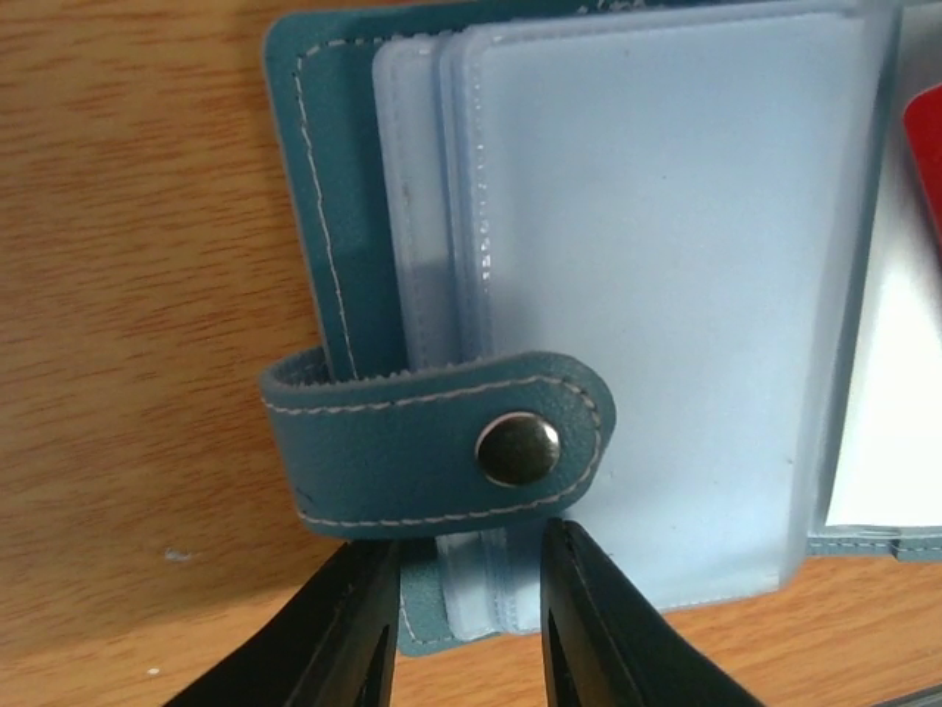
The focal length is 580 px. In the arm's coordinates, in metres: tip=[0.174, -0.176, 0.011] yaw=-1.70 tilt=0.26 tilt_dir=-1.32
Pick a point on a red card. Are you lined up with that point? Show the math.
Red card: at (917, 133)
Going straight down, the gripper lands at: (470, 553)
Offset right in the picture: about 0.058 m
Offset up in the picture: about 0.066 m
Picture right, in the arm's axes = (cos(yaw), sin(yaw)) = (cos(-1.70), sin(-1.70)) = (-0.129, -0.992)
Picture up, in the arm's axes = (-sin(yaw), cos(yaw)) = (0.992, -0.129)
Move = offset right * picture right + offset up * picture up = 0.058 * (-0.129, -0.992) + 0.066 * (0.992, -0.129) = (0.058, -0.066) m
Target = tip + move = (0.174, -0.176) + (0.058, -0.066) = (0.232, -0.242) m
Distance to move = sqrt(0.058^2 + (-0.066)^2) = 0.088 m
Lined up (within 0.02 m)? 0.088 >= 0.02, so no
